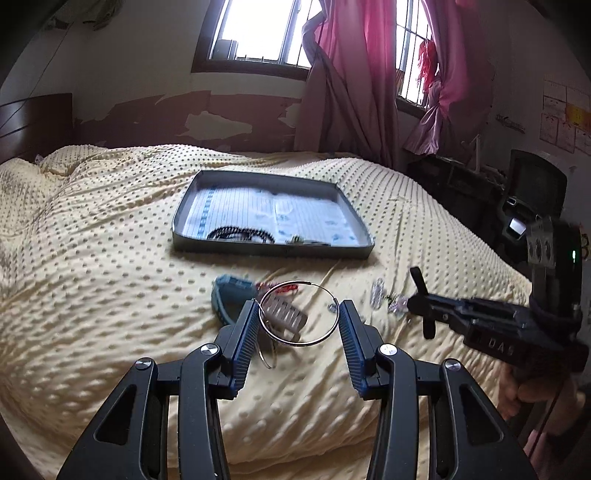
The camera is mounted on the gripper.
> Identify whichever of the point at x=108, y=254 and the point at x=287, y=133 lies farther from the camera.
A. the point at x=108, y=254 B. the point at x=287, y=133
B
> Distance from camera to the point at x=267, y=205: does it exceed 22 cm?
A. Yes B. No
A
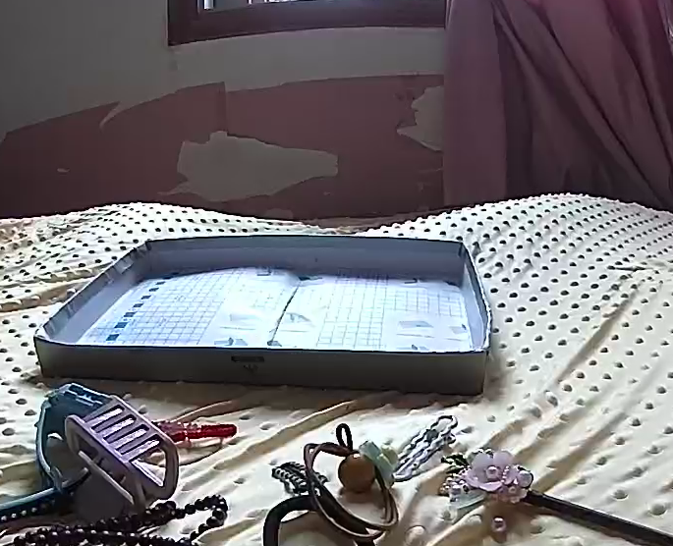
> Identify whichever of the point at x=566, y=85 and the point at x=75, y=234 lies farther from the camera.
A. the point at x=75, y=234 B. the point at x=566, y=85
B
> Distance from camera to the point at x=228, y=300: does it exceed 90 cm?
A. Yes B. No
B
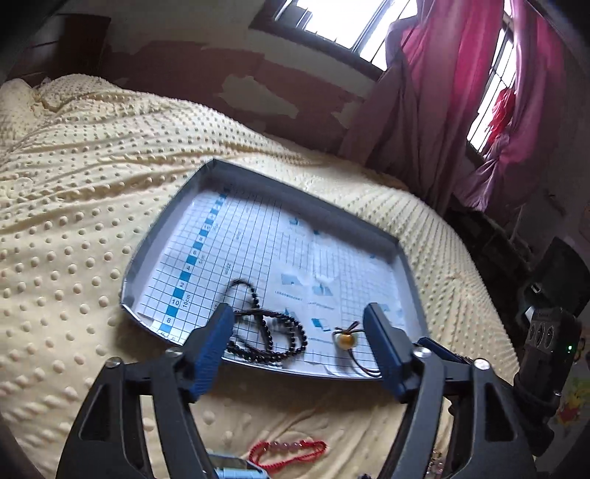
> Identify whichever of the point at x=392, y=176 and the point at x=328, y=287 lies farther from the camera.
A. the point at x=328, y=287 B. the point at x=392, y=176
B
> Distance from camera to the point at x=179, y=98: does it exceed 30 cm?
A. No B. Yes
B
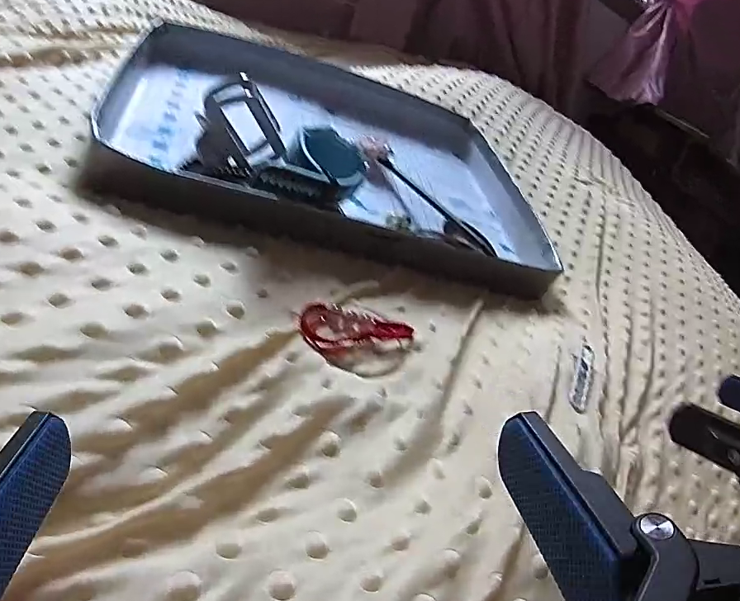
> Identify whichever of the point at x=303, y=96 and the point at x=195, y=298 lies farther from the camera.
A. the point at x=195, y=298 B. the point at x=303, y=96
B
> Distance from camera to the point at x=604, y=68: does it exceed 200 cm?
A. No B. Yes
A
